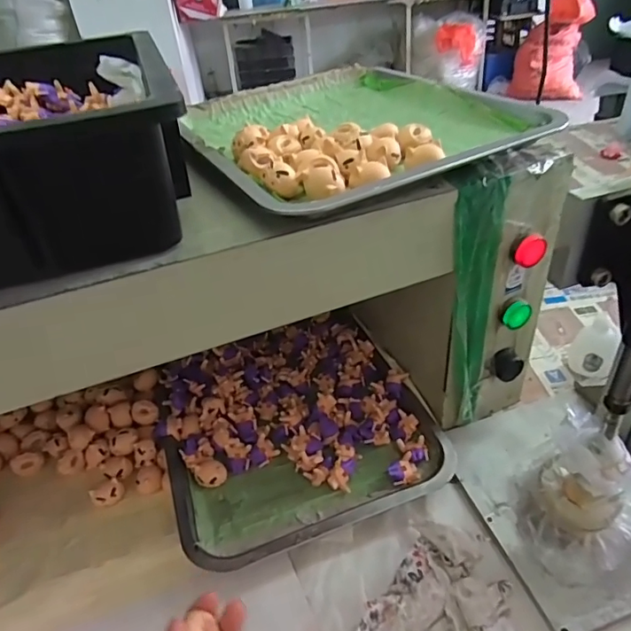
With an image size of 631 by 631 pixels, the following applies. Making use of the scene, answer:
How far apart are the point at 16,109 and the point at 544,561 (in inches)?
23.74

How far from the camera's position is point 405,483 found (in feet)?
1.556

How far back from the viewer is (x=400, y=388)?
0.547 meters

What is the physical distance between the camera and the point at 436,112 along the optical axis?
19.33 inches

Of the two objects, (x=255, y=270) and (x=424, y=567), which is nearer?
(x=424, y=567)

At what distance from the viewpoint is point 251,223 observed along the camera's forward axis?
35.0 cm

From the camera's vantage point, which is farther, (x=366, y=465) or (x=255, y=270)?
(x=255, y=270)

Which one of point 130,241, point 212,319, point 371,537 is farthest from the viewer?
point 212,319

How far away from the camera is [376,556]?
17.17 inches

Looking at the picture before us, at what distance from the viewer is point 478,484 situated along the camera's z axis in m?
0.475

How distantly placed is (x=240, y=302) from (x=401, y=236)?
0.690ft

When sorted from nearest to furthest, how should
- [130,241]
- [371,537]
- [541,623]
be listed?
[130,241]
[541,623]
[371,537]

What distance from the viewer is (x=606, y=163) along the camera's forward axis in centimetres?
99.9

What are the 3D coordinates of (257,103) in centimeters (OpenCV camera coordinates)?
(-6.3, -23.2, 55.1)

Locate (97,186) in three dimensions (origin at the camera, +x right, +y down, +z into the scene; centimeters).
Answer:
(-12.4, -7.3, 28.7)

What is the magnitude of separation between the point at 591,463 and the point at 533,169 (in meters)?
0.219

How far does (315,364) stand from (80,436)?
0.860 ft

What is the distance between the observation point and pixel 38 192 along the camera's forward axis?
0.271 m

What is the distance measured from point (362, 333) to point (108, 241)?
1.206ft

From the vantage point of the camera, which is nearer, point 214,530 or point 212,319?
point 214,530

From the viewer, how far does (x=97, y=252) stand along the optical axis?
30.4cm

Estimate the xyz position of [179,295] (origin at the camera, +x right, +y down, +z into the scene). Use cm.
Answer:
(-16.2, -2.4, 59.9)

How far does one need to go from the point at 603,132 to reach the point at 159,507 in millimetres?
1125
